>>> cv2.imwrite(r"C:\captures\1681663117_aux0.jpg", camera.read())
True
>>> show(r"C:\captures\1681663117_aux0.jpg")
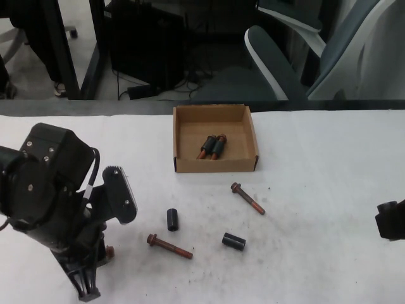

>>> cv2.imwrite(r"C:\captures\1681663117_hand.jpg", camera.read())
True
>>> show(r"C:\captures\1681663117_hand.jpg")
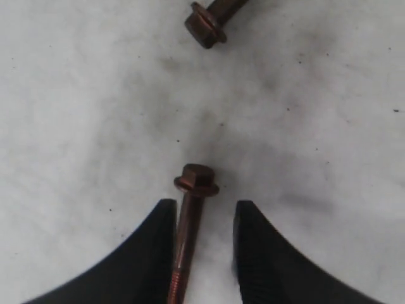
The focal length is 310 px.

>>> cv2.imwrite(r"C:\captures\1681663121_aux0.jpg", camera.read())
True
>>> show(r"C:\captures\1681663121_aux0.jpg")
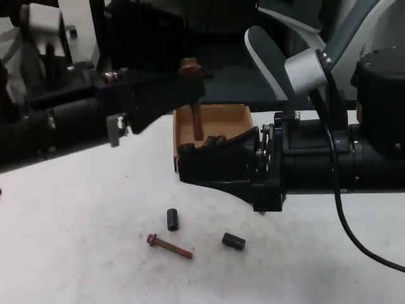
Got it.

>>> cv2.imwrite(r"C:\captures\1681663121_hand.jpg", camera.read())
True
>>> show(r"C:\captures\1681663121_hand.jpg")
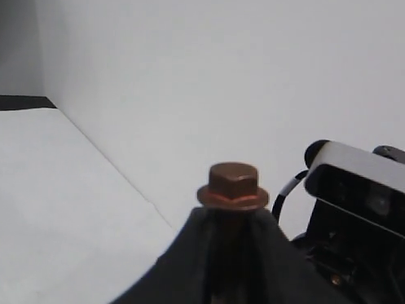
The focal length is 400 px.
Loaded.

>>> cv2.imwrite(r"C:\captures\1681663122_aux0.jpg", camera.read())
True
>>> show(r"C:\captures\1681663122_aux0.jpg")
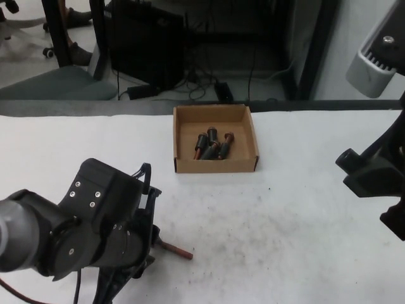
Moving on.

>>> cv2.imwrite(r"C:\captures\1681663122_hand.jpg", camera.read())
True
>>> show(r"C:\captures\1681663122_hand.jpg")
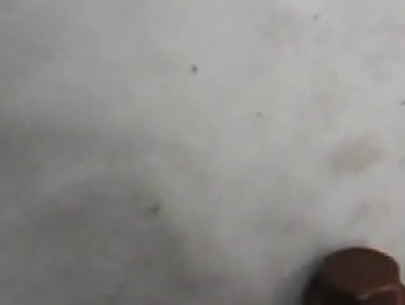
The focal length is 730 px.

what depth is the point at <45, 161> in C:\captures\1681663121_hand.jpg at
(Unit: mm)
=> Depth: 677 mm.
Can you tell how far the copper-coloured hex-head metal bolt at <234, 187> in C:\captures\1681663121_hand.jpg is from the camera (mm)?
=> It's 105 mm away.
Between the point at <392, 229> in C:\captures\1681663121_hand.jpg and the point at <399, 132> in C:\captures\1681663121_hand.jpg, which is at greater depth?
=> The point at <399, 132> in C:\captures\1681663121_hand.jpg is further.
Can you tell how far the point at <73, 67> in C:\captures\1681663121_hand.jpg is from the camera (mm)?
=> Depth: 810 mm.
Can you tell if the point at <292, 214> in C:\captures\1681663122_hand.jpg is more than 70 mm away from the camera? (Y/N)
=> Y
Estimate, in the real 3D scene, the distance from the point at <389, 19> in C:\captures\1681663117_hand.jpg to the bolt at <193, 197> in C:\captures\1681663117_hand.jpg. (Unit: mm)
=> It's about 108 mm.
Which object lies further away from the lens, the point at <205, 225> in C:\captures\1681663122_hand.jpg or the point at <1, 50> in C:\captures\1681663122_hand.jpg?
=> That would be the point at <205, 225> in C:\captures\1681663122_hand.jpg.
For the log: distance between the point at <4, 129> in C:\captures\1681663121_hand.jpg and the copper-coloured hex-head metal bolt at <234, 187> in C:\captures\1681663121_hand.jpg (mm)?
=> Just about 650 mm.
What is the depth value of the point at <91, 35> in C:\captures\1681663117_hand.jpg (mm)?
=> About 148 mm.
